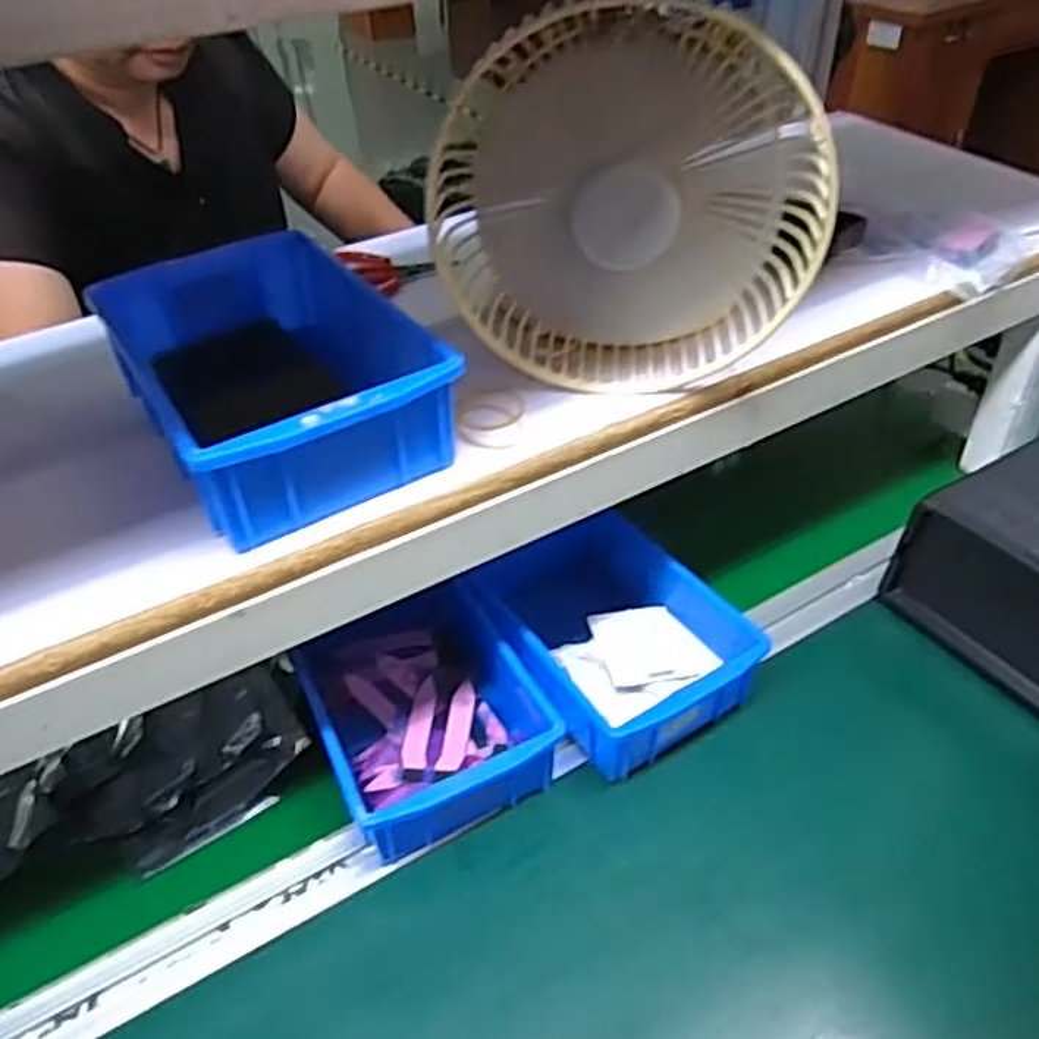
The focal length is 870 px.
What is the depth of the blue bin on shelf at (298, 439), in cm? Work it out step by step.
Endpoints: (184, 472), (462, 356)
Physical size ≈ 16.2 cm
Size in the image = sqrt((462 - 184)^2 + (472 - 356)^2) = 301 px
Distance from the camera = focal length * physical size / size in the image = 870 * 16.2 / 301 = 46.8 cm
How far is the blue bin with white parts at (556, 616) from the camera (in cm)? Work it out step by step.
Endpoints: (563, 530), (698, 731)
Physical size ≈ 17.6 cm
Size in the image = sqrt((698 - 563)^2 + (731 - 530)^2) = 242 px
Distance from the camera = focal length * physical size / size in the image = 870 * 17.6 / 242 = 63.3 cm
